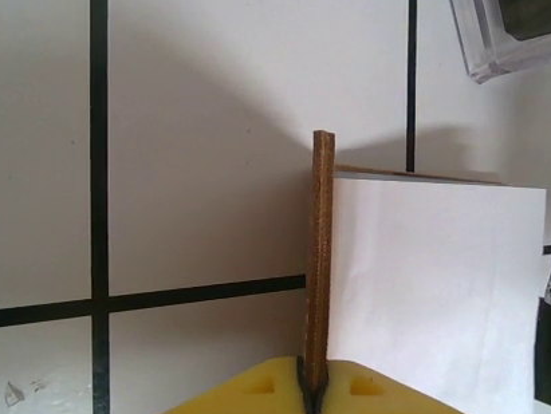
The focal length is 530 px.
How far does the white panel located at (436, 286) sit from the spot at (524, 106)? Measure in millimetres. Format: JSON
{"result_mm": 99}
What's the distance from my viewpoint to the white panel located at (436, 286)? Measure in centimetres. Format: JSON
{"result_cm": 15.0}
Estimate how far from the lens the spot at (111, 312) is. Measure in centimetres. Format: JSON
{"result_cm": 12.9}
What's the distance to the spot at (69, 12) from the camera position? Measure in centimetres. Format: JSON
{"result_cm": 12.0}
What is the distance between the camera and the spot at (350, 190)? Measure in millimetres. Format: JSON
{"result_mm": 143}
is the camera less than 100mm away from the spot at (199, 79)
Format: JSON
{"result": false}
